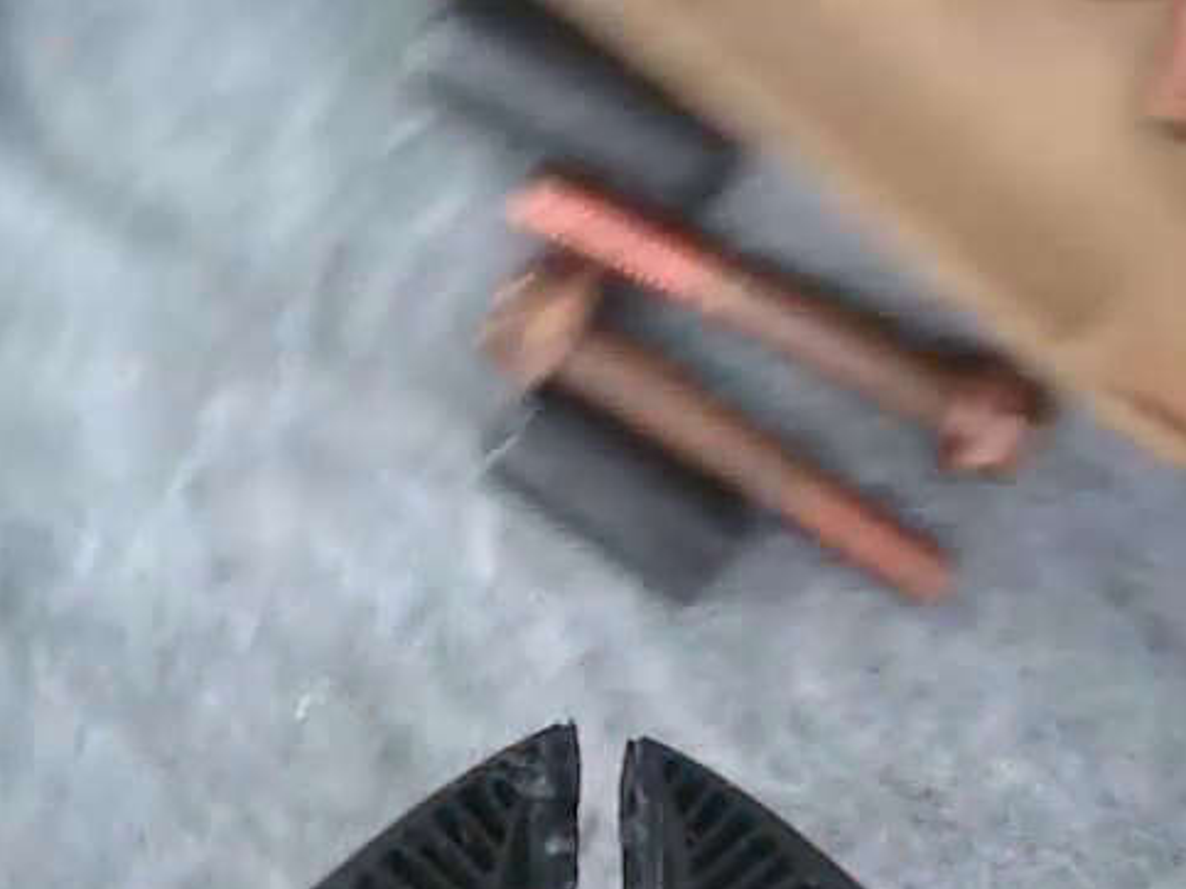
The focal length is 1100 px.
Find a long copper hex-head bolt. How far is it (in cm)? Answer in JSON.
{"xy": [541, 335], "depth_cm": 14.3}
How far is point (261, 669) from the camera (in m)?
0.172
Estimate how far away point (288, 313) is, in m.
0.155
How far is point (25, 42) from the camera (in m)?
0.145
